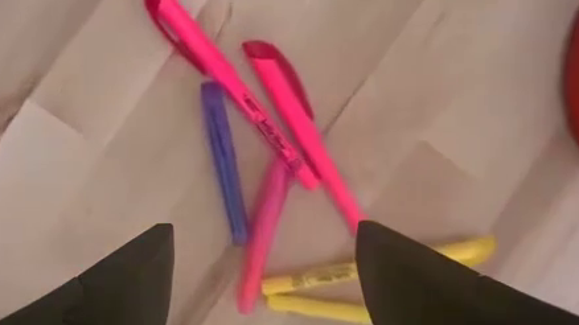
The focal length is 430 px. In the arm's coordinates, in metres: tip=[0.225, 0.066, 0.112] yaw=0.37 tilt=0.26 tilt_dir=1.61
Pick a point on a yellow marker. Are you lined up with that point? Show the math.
Yellow marker: at (471, 251)
Going straight down, the gripper lands at: (228, 174)
Error right in the picture ≈ 0.142 m
Error up in the picture ≈ -0.046 m
Picture right, in the arm's axes = (cos(yaw), sin(yaw)) = (cos(0.37), sin(0.37)) = (0.932, 0.362)
Picture up, in the arm's axes = (-sin(yaw), cos(yaw)) = (-0.362, 0.932)
Move = error right · picture right + error up · picture up = 0.142 · (0.932, 0.362) + (-0.046) · (-0.362, 0.932) = (0.149, 0.009) m
New position = tip + move = (0.225, 0.066) + (0.149, 0.009) = (0.374, 0.075) m
Length of the move = √(0.149² + 0.009²) = 0.149 m
Lined up (within 0.02 m)? 0.149 ≥ 0.02, so no
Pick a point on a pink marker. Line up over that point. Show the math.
Pink marker: at (176, 24)
Going straight down, the gripper lands at: (228, 174)
Error right in the picture ≈ -0.026 m
Error up in the picture ≈ 0.077 m
Picture right, in the arm's axes = (cos(yaw), sin(yaw)) = (cos(0.37), sin(0.37)) = (0.932, 0.362)
Picture up, in the arm's axes = (-sin(yaw), cos(yaw)) = (-0.362, 0.932)
Move = error right · picture right + error up · picture up = -0.026 · (0.932, 0.362) + 0.077 · (-0.362, 0.932) = (-0.052, 0.062) m
New position = tip + move = (0.225, 0.066) + (-0.052, 0.062) = (0.173, 0.128) m
Length of the move = √((-0.052)² + 0.062²) = 0.081 m
Lined up before the move (within 0.02 m)? 0.081 ≥ 0.02, so no
